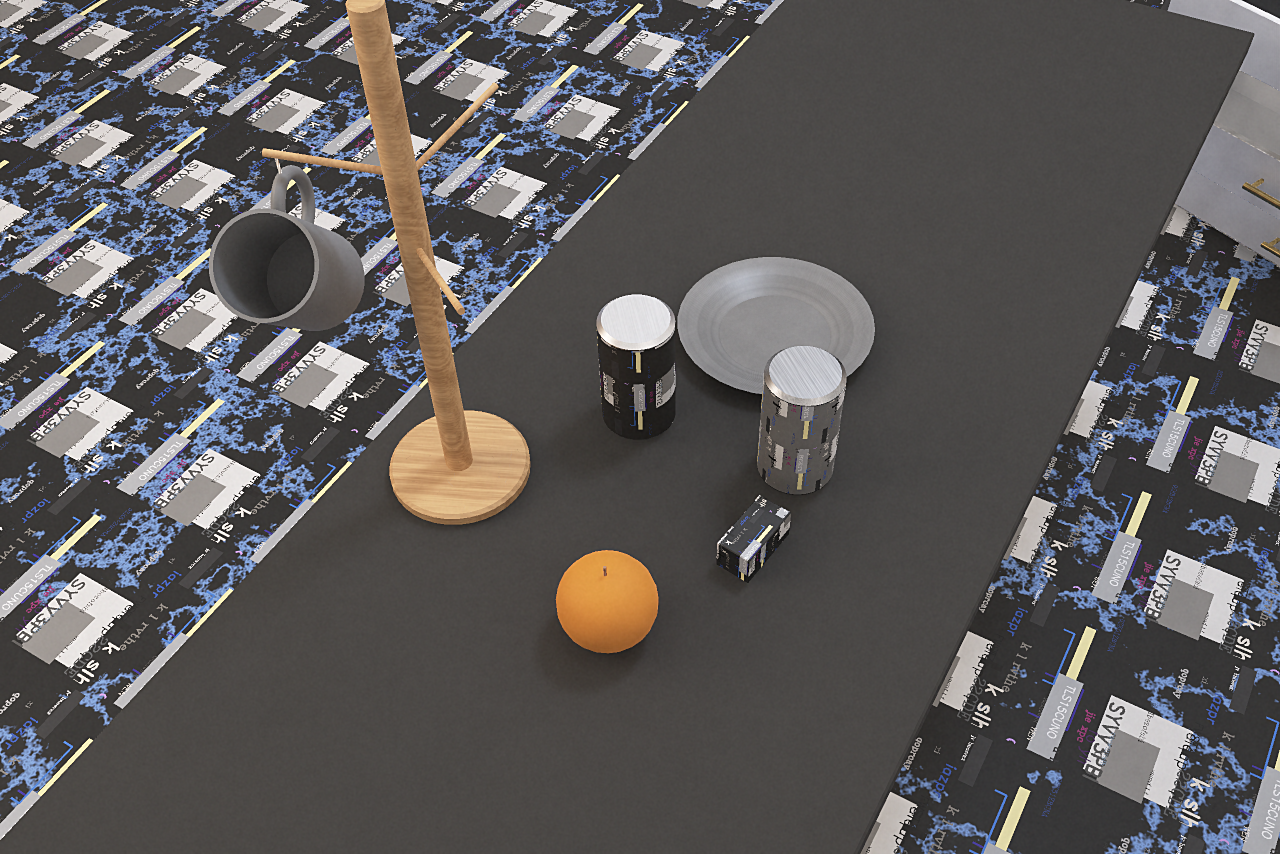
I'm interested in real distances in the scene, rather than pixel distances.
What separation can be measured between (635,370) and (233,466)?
3.705 ft

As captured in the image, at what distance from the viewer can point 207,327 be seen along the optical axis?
7.201ft

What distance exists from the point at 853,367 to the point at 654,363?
0.21 metres

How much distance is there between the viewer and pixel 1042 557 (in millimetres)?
1844

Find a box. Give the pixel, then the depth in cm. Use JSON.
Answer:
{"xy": [753, 538], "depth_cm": 102.2}

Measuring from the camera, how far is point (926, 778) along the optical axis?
64.01 inches

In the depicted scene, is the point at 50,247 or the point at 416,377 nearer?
the point at 416,377

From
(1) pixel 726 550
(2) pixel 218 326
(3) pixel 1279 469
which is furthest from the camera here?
(2) pixel 218 326

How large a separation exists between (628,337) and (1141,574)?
43.29 inches

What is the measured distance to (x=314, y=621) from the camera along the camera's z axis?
1.02m

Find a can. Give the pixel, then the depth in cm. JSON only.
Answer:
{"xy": [637, 366], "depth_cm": 105.6}

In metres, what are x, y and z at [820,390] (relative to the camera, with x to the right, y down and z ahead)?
(0.142, -0.029, 1.003)

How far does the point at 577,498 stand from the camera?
1092 millimetres

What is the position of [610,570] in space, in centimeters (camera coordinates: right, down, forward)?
(-2.2, 10.8, 95.5)

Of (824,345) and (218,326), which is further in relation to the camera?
(218,326)

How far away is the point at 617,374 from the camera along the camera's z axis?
3.510 ft

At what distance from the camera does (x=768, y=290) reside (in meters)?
1.25

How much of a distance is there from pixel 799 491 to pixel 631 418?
0.518 feet

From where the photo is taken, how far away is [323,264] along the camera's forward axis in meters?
0.87
